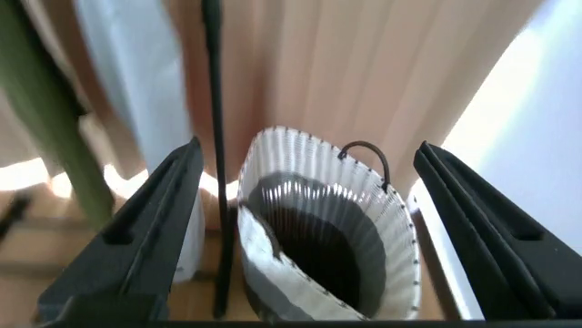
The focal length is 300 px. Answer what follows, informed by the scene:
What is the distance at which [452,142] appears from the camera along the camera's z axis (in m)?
0.942

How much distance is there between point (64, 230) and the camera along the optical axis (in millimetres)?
931

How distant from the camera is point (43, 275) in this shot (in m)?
0.857

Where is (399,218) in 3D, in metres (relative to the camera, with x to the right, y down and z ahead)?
(0.253, 0.124, 0.674)

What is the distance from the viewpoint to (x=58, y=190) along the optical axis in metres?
1.014

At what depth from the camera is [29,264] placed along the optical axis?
0.865 m

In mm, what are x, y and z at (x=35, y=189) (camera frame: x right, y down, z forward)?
(-861, 89, 995)

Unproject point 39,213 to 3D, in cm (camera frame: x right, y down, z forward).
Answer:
(-80.8, 16.1, 94.9)

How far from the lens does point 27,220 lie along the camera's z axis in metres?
0.931

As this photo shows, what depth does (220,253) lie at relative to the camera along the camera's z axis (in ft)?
3.081

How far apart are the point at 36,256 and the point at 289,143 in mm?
830

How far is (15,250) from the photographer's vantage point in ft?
2.883

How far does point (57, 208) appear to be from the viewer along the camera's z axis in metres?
0.975
